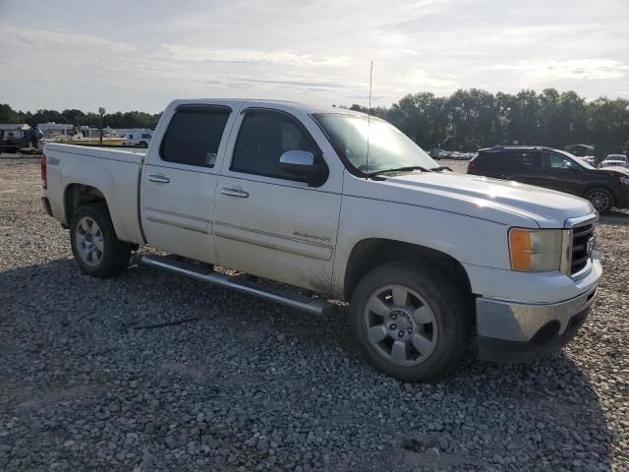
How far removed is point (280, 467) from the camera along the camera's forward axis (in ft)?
9.74

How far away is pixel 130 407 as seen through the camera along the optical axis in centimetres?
348

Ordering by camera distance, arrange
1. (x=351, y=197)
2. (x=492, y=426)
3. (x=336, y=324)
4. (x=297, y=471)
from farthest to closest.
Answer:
(x=336, y=324)
(x=351, y=197)
(x=492, y=426)
(x=297, y=471)

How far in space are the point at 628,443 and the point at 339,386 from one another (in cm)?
184

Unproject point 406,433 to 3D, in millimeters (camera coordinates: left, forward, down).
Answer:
(-564, 3355, 1210)

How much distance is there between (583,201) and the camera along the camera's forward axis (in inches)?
169

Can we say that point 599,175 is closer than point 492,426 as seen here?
No

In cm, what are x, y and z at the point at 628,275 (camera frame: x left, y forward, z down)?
(-416, 725, 53)

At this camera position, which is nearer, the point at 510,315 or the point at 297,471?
the point at 297,471

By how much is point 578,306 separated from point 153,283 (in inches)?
172

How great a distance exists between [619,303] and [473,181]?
280cm

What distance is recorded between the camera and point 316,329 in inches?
198

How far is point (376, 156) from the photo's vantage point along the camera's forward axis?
464cm

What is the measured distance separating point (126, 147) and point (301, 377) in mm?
5008

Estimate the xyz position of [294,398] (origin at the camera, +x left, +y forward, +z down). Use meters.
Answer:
(0.14, 3.71, 1.11)

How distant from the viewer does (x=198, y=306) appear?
5.52m

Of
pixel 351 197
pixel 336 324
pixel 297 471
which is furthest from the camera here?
pixel 336 324

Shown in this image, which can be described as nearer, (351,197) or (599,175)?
(351,197)

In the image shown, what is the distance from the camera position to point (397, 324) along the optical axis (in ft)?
13.1

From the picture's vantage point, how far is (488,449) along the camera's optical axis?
3.21 metres

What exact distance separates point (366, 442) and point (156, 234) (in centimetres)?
316

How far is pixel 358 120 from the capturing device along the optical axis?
16.6 feet

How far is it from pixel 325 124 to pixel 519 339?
2279mm
